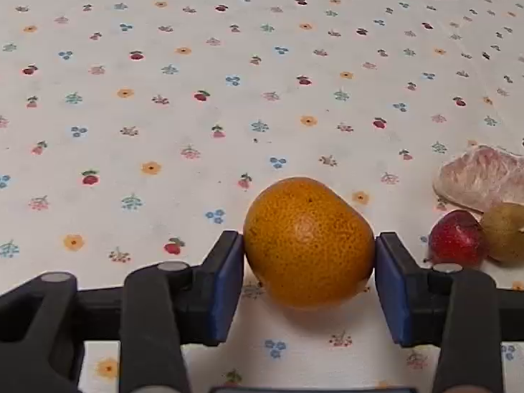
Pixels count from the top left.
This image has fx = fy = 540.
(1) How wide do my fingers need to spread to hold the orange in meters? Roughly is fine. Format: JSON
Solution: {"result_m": 0.03}
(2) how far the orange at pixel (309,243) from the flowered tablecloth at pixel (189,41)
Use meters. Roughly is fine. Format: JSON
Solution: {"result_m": 0.18}
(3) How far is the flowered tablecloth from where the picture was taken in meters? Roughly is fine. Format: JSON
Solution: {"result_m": 0.29}
